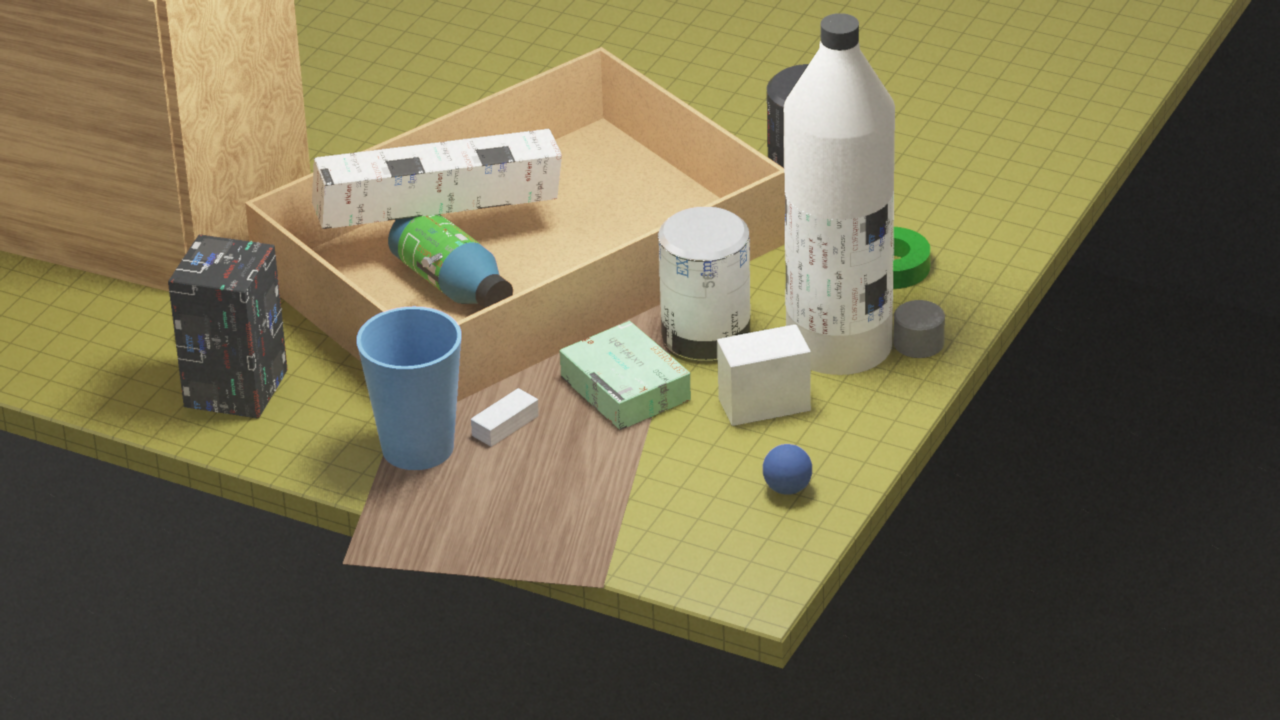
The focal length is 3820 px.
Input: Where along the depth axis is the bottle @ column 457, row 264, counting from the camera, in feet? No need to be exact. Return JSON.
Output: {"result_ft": 10}
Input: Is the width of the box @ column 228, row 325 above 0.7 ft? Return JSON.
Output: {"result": false}
